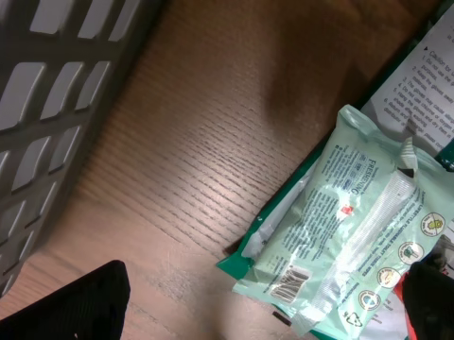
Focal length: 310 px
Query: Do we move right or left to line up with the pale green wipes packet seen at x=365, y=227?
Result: right
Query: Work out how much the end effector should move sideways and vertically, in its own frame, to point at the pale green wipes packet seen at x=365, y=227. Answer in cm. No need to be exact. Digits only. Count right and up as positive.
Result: [6, -3]
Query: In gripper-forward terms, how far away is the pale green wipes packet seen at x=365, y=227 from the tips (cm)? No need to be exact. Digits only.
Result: 6
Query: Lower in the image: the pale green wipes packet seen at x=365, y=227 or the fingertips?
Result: the fingertips
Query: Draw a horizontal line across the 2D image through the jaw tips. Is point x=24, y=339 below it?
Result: yes
